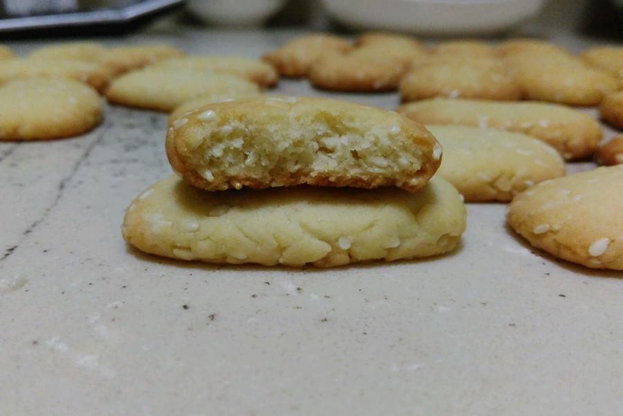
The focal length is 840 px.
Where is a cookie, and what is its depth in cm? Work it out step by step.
Location: (293, 223)
Opposite edges: (124, 223), (462, 223)
Size in the image = 462 − 124 = 338 px
True size ≈ 6.4 cm
Distance from the camera = focal length × true size ÷ size in the image = 840 × 6.4 ÷ 338 = 15.9 cm
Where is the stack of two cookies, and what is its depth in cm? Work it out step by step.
Location: (297, 186)
Opposite edges: (128, 208), (449, 186)
Size in the image = √((449 − 128)² + (208 − 186)²) = 322 px
True size ≈ 6.0 cm
Distance from the camera = focal length × true size ÷ size in the image = 840 × 6.0 ÷ 322 = 15.7 cm
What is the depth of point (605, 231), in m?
0.16
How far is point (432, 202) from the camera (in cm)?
16.4
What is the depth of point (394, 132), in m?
0.15
